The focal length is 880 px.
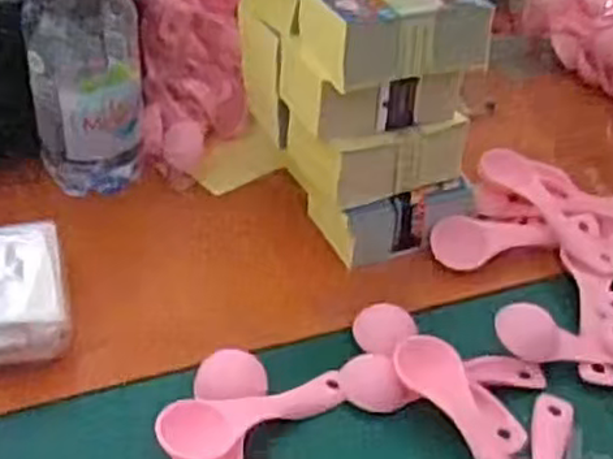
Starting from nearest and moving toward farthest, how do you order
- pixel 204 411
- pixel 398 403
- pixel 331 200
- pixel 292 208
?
pixel 204 411, pixel 398 403, pixel 331 200, pixel 292 208

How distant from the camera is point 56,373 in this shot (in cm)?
44.8

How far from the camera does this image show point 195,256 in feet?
1.77

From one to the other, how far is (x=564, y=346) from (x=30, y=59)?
0.34 metres

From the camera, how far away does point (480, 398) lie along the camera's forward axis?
46.0cm

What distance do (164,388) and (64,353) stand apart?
0.06 m

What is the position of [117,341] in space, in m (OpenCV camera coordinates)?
(-0.102, 0.061, 0.472)

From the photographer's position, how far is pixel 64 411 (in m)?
0.43

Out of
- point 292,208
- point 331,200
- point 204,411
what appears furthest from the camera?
point 292,208

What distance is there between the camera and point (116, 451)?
1.379 ft

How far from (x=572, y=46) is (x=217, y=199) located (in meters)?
0.36

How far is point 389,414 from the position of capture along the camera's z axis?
0.46 m

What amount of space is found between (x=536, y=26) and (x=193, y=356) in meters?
0.48

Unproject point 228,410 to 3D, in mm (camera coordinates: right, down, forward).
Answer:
(-37, 86, 418)

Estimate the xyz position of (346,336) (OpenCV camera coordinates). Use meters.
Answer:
(0.022, 0.060, 0.490)

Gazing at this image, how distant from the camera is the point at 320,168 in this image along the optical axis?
51.7 centimetres

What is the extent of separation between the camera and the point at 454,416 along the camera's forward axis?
0.44 meters

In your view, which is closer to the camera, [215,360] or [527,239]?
[215,360]

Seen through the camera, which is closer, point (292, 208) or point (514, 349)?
point (514, 349)

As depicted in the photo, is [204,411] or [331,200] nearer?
[204,411]

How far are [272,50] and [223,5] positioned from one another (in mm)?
73

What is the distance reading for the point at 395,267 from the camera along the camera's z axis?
54.1cm

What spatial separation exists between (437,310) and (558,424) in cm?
10.0
